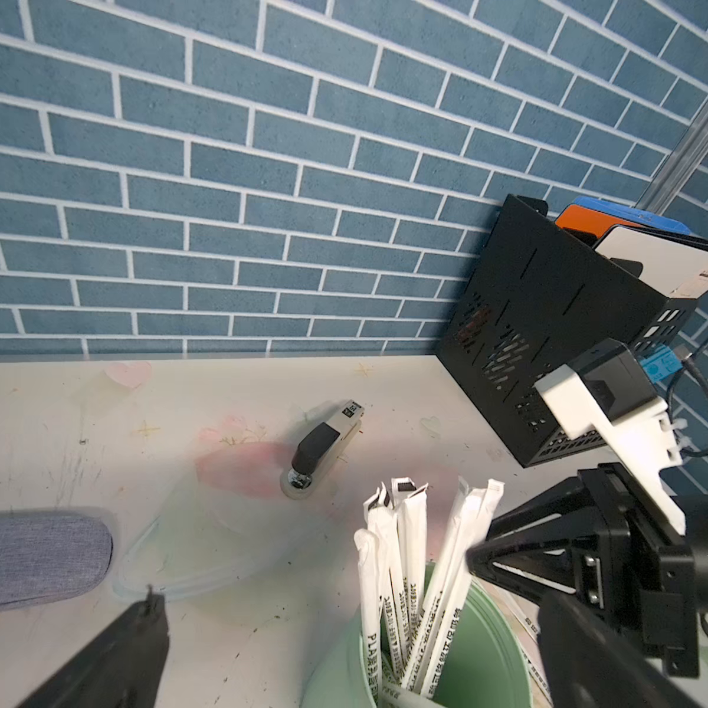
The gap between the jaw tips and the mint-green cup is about 20.2 centimetres.
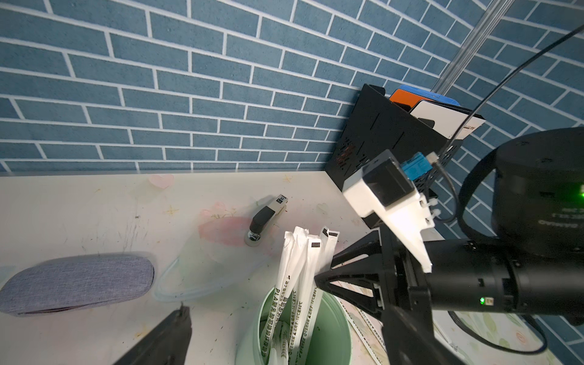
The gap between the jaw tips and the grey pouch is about 34.3 centimetres.
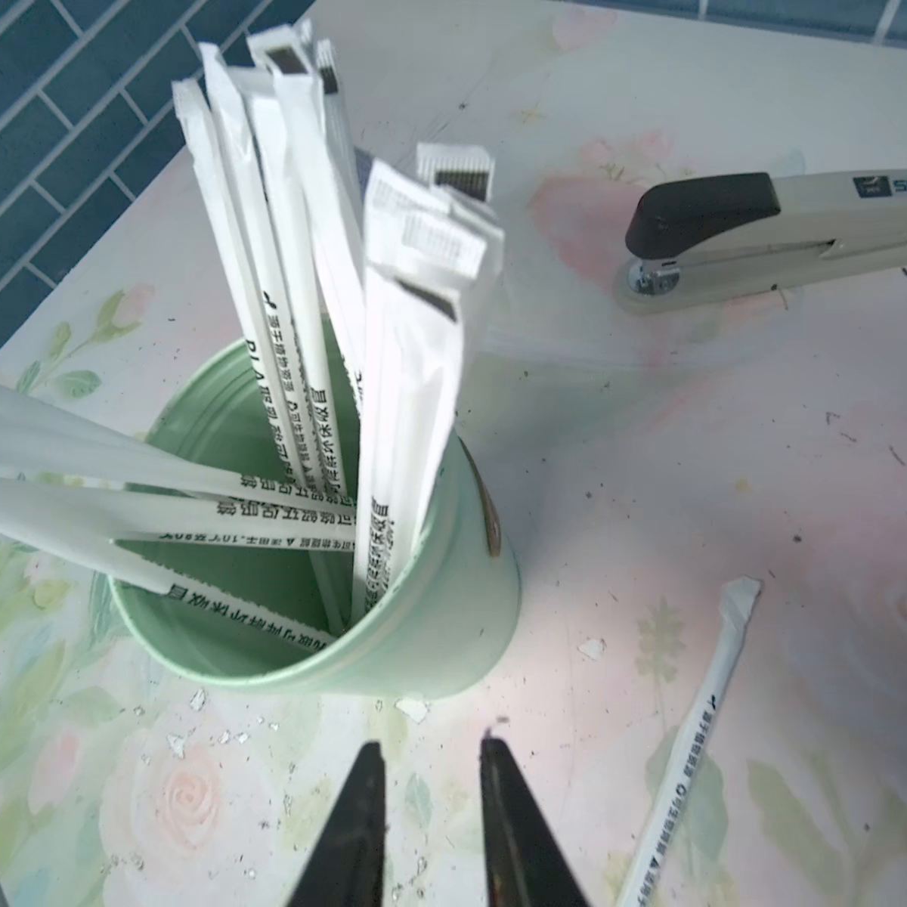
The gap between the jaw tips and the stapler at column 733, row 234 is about 28.2 centimetres.
